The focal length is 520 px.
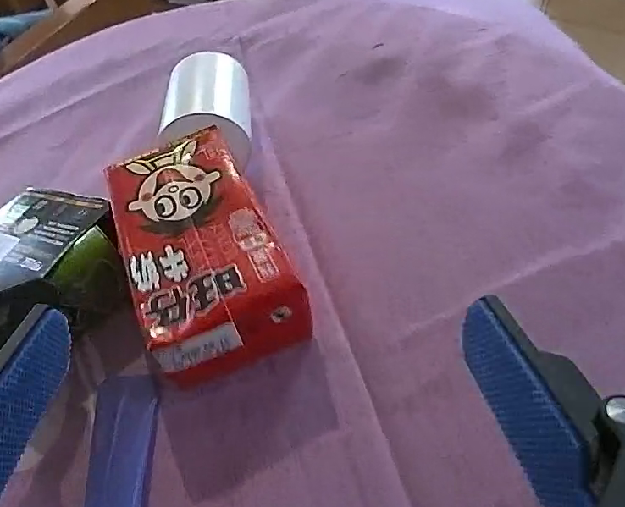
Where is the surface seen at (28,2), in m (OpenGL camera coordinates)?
(-1.487, 1.271, -2.209)

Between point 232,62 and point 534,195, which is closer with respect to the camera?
point 534,195

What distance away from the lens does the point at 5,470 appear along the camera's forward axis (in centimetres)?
7.7

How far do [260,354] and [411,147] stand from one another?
0.329 feet

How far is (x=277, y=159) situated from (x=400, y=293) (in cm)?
8.4

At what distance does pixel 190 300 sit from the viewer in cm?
15.0

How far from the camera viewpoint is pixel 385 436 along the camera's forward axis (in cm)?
14.0

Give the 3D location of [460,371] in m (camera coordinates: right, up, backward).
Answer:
(0.043, -0.035, -0.146)

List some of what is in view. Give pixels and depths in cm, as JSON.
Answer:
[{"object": "red carton", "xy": [207, 253], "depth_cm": 15.9}]

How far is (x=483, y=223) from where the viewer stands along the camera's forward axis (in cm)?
17.4

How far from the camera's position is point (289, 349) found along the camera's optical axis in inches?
6.42

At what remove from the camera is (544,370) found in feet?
0.294

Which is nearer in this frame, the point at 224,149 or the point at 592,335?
the point at 592,335

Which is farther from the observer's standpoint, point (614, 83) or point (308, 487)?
point (614, 83)

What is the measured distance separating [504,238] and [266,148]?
10.9cm

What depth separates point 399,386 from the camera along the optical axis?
14.8cm

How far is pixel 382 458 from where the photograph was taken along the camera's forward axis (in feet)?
0.447

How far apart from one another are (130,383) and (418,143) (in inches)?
5.53
